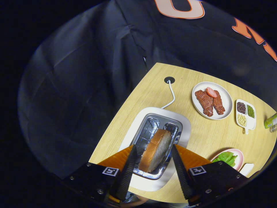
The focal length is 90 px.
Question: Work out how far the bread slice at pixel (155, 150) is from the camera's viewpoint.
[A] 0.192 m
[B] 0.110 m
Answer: B

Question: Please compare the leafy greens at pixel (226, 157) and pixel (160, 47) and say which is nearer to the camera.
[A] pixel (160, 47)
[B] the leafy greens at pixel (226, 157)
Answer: B

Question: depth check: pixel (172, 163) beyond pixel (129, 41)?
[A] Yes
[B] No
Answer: B

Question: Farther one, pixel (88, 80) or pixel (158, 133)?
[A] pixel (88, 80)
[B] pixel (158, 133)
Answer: A

